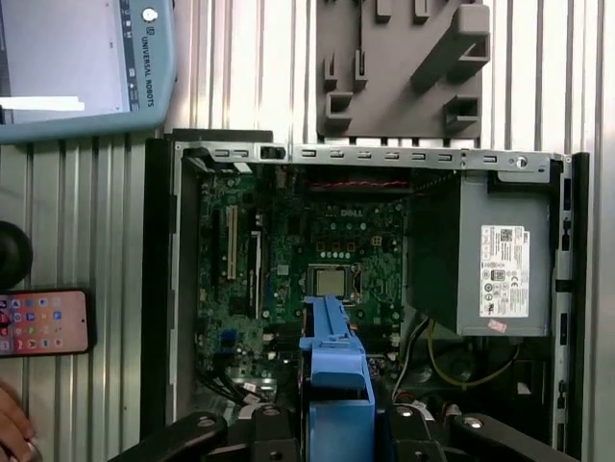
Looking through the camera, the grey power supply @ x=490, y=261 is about 0.32 meters away.
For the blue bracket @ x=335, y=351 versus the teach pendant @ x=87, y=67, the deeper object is the teach pendant.
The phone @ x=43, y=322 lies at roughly 0.45 meters from the camera.
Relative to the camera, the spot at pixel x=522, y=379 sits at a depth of 0.33 meters.
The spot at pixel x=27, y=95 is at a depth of 0.44 meters.
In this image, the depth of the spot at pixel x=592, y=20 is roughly 0.48 meters.
